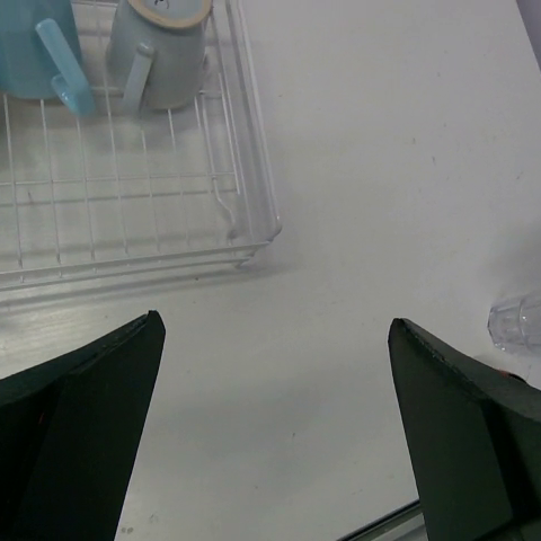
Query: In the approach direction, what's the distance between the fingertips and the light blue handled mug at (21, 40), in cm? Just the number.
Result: 23.1
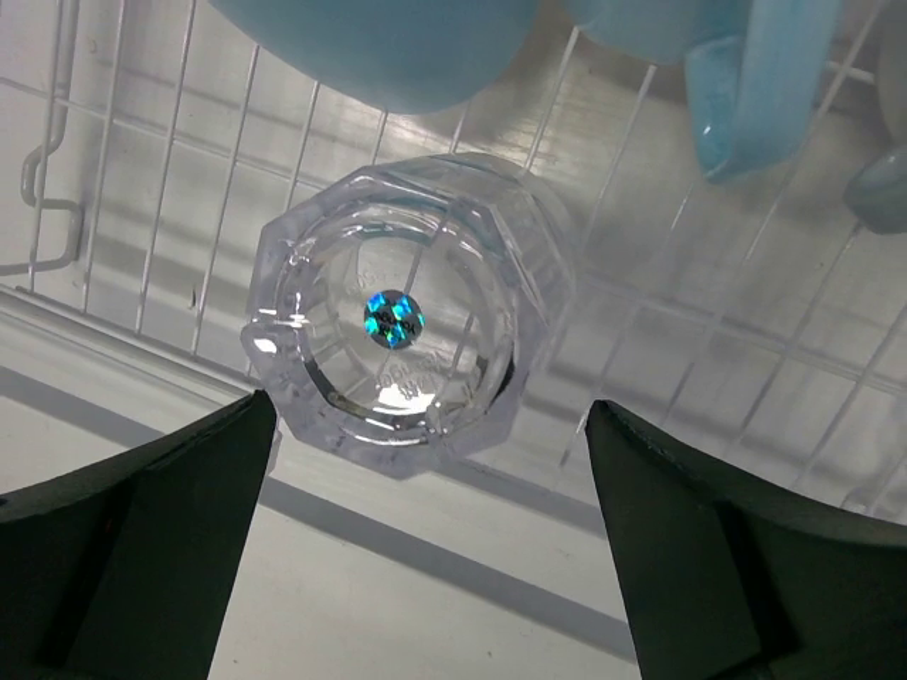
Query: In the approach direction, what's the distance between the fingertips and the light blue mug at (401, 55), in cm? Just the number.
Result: 5.6
